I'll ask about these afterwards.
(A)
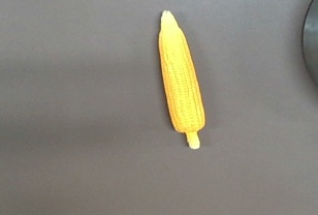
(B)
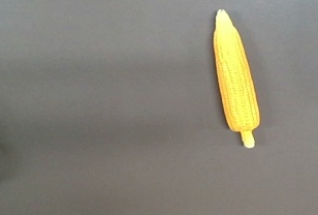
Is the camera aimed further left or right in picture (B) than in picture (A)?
Left.
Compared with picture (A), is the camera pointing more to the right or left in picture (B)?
Left.
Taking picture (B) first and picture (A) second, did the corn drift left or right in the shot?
Left.
